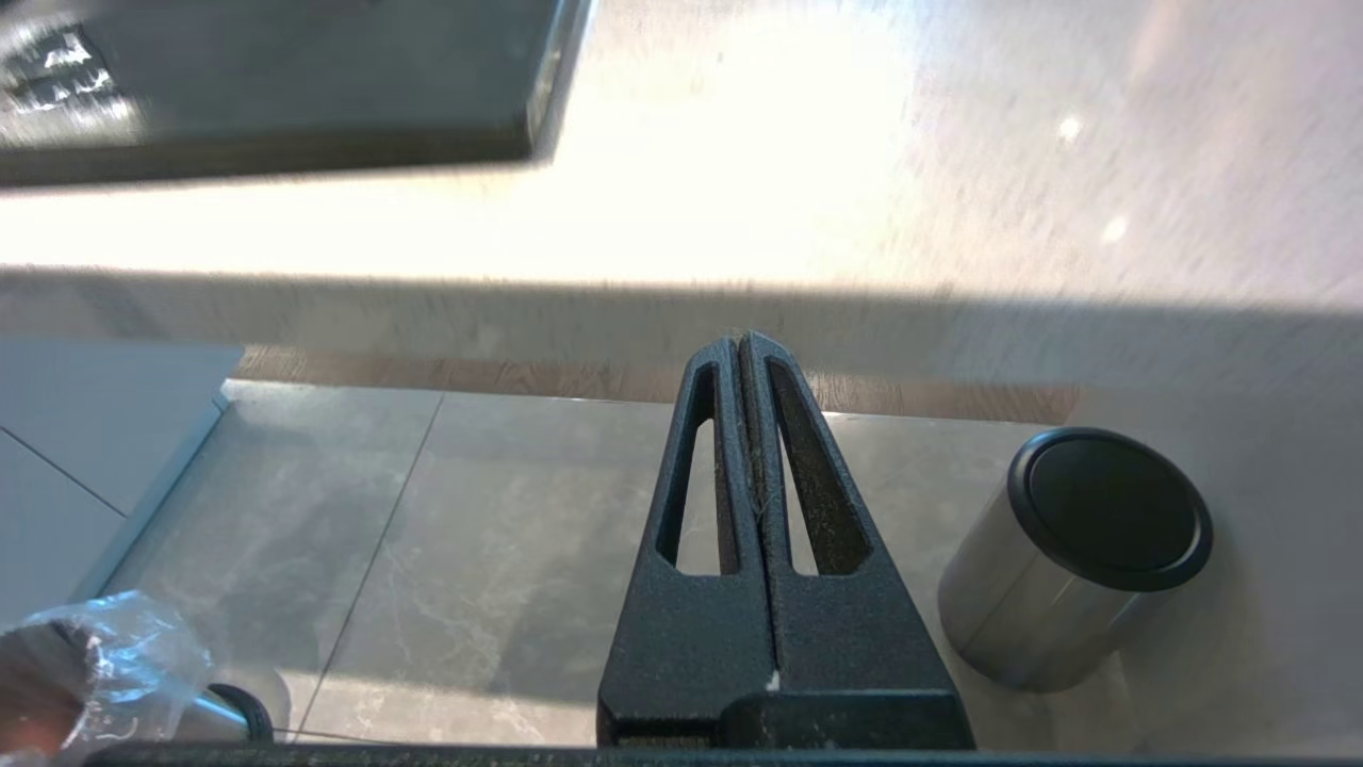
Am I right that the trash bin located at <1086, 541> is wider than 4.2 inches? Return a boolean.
true
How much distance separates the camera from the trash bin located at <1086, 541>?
27.2 inches
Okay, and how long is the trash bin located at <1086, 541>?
13.8 inches
